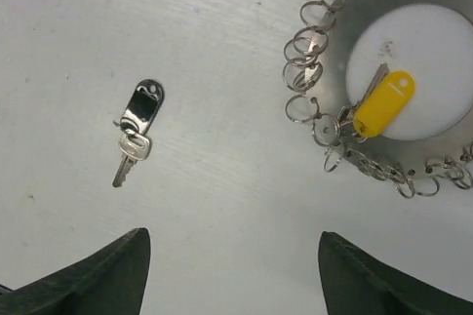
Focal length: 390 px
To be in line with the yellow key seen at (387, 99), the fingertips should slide 10.0 centimeters to the right.
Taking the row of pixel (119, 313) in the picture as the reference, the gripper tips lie above it.
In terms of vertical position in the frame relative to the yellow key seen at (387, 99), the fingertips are further down.
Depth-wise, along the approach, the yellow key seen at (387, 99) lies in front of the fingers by 12.8 centimeters.
